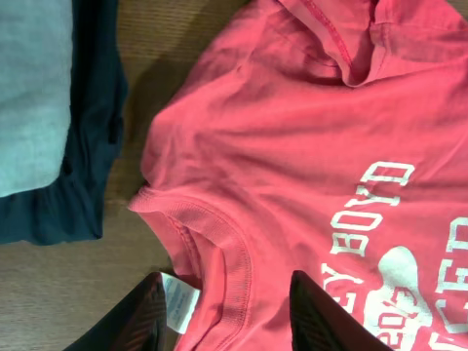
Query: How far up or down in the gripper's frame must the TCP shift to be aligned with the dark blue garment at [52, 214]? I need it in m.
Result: 0.033 m down
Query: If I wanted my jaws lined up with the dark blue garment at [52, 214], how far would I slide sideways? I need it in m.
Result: 0.107 m left
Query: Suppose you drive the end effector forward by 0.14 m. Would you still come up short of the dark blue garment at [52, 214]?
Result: no
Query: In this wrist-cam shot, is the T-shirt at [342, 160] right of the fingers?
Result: yes
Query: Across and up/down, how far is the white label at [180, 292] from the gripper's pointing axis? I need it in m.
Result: 0.036 m left and 0.110 m down
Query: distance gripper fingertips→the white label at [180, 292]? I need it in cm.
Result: around 15.5 cm
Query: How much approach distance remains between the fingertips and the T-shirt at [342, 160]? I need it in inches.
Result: around 6.0 in
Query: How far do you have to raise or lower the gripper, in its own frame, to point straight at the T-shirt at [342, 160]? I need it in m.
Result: 0.024 m down
